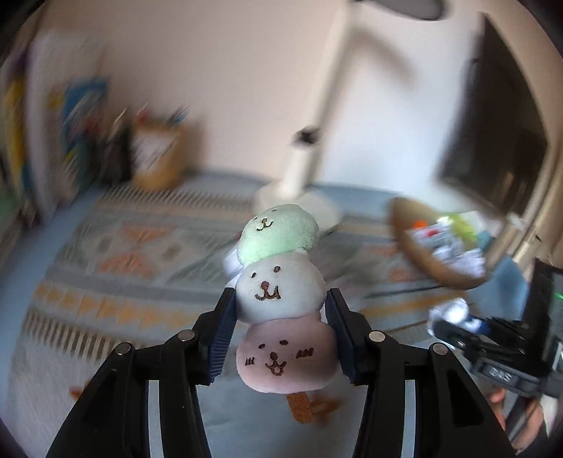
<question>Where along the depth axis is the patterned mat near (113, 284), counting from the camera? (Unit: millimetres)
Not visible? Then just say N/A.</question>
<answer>About 183 millimetres</answer>
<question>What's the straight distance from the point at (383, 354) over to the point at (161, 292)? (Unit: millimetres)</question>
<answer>About 211 millimetres</answer>
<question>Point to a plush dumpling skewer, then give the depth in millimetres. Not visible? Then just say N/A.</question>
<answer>(283, 302), 104 millimetres</answer>
